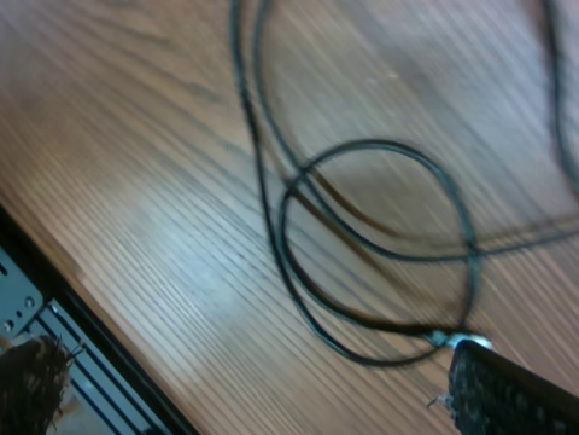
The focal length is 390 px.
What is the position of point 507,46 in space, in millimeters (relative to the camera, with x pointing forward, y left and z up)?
(197, -106, 83)

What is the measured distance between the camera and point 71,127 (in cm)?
27.4

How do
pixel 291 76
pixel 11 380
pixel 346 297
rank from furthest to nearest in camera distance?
pixel 346 297 → pixel 291 76 → pixel 11 380

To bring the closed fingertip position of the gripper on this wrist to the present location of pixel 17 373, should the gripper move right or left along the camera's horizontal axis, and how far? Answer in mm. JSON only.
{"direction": "left", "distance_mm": 46}

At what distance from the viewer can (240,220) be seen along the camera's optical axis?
25.9 centimetres

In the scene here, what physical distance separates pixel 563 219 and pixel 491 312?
0.063 m

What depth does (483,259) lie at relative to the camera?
8.88 inches

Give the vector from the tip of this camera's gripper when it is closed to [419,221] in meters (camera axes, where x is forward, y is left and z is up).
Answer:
(0.135, -0.081, 0.032)

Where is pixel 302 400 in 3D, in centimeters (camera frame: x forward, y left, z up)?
(28.4, -0.9, -13.2)

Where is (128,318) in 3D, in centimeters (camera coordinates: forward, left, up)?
(30.8, 13.1, -8.2)

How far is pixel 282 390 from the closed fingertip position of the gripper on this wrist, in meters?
0.212

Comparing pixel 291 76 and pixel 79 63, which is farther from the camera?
pixel 79 63

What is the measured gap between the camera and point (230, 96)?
0.238 metres

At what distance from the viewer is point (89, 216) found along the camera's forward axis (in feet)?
0.956

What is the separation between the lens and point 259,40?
22.5cm

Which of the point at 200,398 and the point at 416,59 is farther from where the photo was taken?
the point at 200,398

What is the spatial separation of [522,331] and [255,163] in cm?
18.3

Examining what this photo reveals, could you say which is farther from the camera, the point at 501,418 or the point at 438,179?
the point at 438,179

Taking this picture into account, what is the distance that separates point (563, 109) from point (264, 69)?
154 mm

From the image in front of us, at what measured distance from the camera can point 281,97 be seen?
0.755 ft

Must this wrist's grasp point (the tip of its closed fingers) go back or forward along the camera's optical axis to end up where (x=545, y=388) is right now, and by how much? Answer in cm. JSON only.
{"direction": "back", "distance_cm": 2.2}

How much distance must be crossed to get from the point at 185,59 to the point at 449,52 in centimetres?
15.1

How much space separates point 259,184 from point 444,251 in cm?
11.6

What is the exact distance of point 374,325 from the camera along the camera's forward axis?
0.253 m

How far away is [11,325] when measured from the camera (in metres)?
0.313

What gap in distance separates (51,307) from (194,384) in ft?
0.432

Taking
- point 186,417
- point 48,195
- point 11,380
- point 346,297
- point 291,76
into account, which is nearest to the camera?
point 11,380
